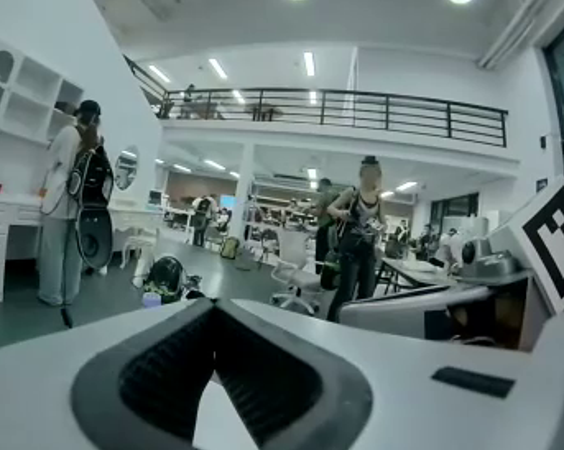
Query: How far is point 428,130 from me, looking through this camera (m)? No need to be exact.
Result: That's 4.6 meters.
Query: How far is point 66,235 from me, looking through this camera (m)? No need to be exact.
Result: That's 1.3 meters.
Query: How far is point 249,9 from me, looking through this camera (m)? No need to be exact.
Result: That's 4.4 meters.
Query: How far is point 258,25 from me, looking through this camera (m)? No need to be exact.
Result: That's 4.6 meters.
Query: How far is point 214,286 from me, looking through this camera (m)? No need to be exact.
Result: That's 3.0 meters.
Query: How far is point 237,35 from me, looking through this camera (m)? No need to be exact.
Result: That's 4.7 meters.
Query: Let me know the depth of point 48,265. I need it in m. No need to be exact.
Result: About 1.3 meters from the camera.
